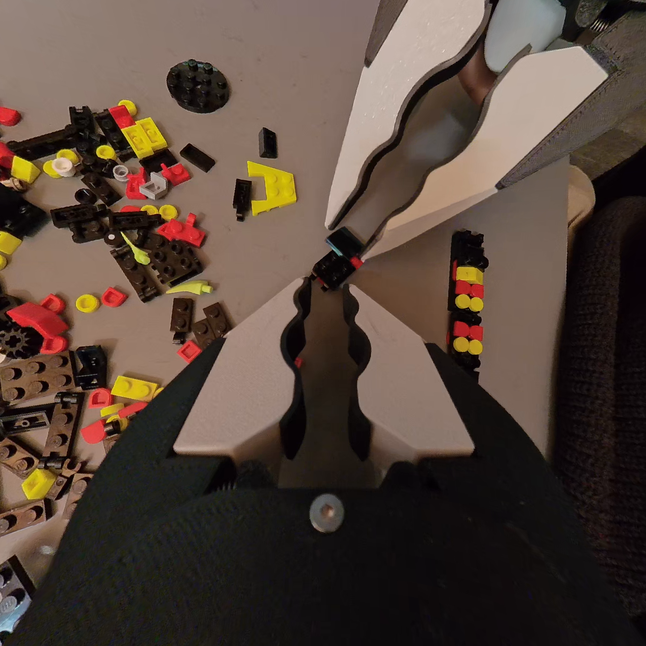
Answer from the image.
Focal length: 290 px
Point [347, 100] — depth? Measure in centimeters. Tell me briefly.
About 18.1 cm from the camera.
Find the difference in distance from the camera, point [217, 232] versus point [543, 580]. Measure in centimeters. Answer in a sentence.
That's about 10.8 cm.
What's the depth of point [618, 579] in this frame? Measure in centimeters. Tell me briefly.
About 12.7 cm.
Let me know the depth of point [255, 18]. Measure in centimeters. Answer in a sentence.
It's about 18.0 cm away.
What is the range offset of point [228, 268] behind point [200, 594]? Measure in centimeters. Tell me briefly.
About 10.6 cm further away.
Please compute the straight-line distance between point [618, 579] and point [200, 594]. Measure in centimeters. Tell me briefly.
About 18.5 cm, straight-line.
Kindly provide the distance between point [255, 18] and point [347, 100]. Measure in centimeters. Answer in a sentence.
My estimate is 7.8 cm.
